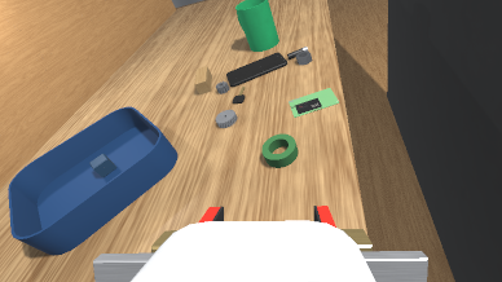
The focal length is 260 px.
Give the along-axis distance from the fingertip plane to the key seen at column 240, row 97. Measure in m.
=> Approximately 0.42 m.
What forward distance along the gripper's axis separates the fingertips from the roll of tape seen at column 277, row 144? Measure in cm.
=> Approximately 27 cm.
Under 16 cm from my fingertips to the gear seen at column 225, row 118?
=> No.
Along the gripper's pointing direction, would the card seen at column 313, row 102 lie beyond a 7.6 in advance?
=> Yes.
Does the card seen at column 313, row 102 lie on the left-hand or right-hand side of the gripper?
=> Right.
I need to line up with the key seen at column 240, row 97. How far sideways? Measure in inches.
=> Left: 3 in.
